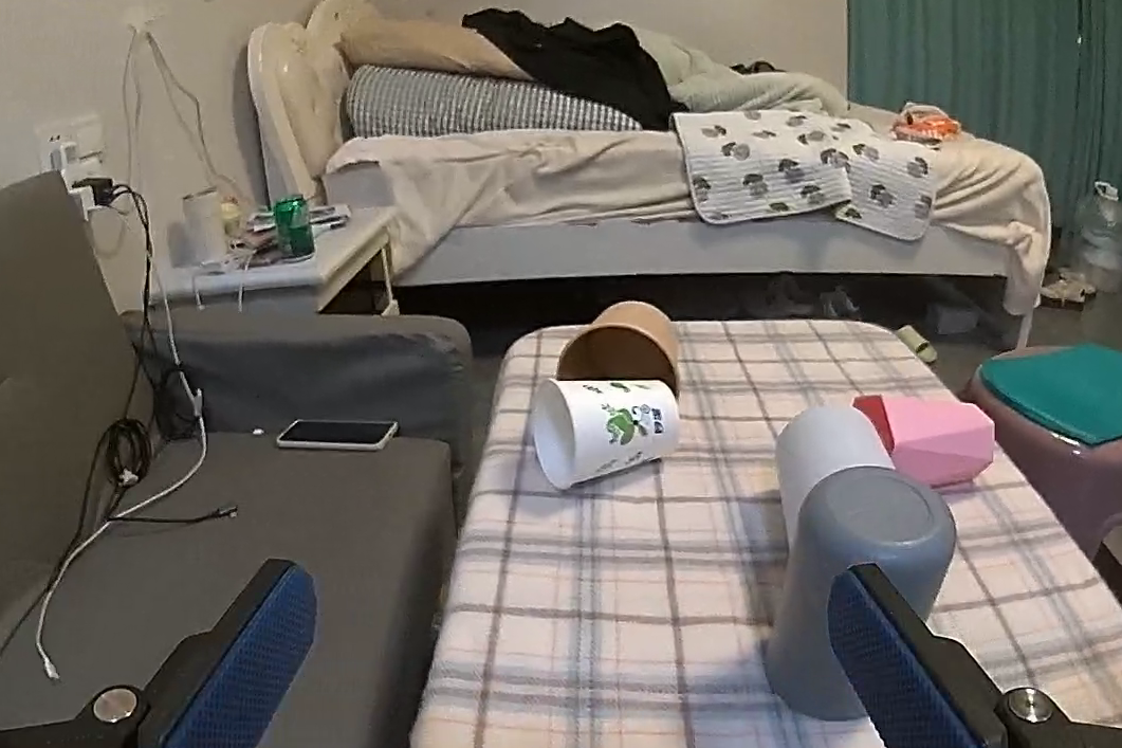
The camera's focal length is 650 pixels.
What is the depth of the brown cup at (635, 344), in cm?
46.9
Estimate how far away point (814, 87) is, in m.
1.71
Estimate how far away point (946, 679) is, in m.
0.07
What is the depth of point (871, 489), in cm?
24.5
